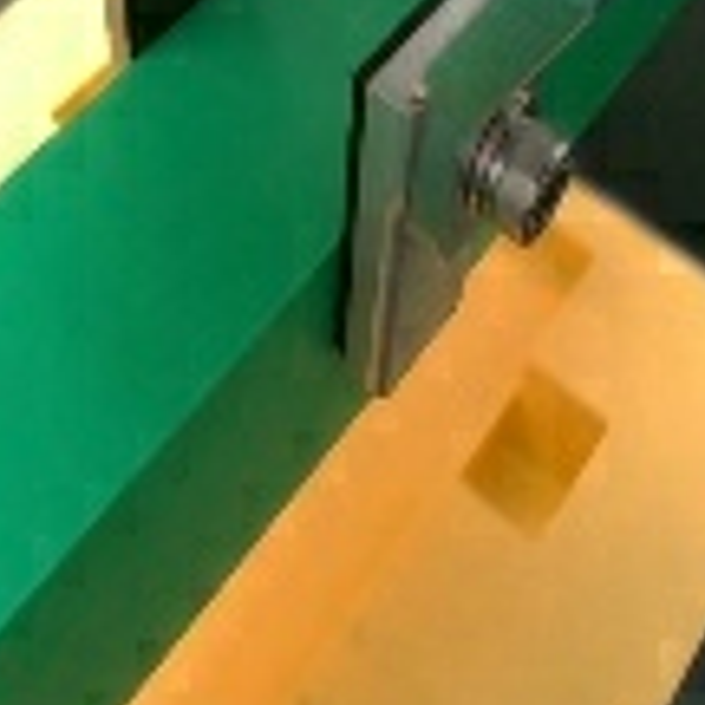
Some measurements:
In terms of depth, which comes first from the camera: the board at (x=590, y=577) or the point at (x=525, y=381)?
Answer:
board at (x=590, y=577)
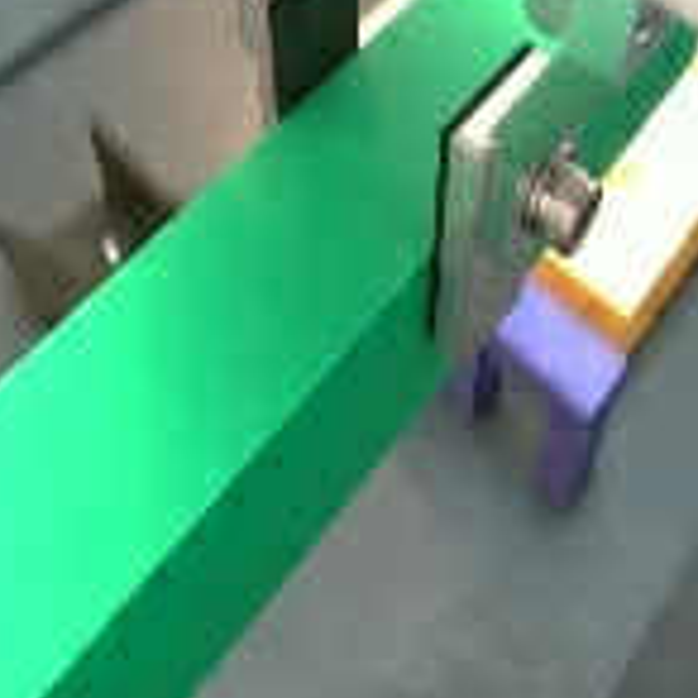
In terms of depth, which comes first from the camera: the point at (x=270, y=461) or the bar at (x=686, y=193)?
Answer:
point at (x=270, y=461)
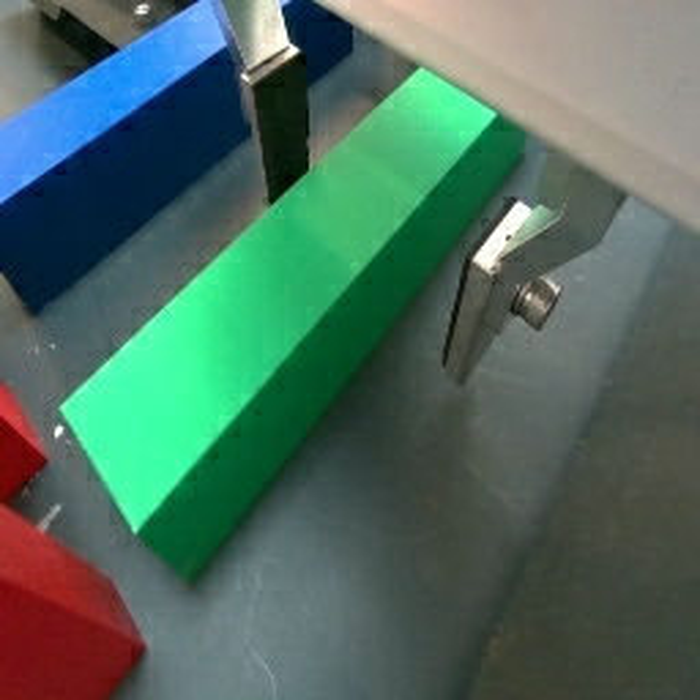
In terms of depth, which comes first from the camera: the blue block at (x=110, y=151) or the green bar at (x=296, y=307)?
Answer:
green bar
